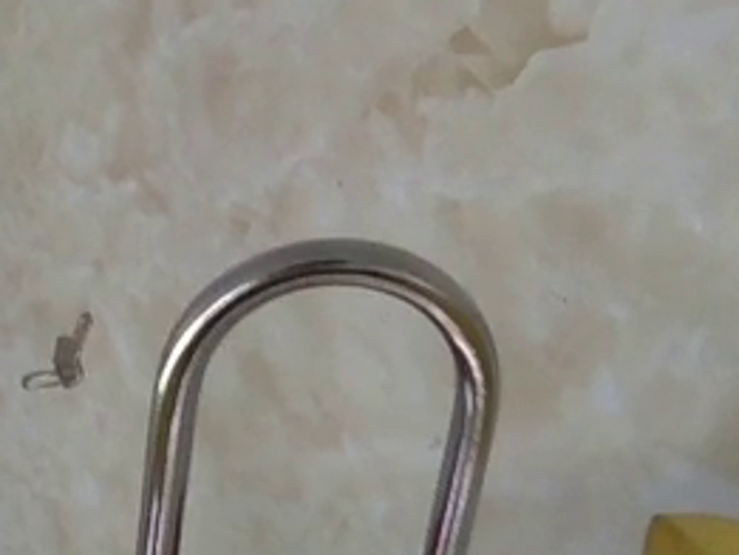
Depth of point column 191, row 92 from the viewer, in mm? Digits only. 407
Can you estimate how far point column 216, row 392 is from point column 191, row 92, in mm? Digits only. 117
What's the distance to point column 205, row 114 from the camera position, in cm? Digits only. 40.3
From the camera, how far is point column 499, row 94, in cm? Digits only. 29.3
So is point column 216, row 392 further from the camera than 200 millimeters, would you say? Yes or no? yes
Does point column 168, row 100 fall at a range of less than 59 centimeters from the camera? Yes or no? yes
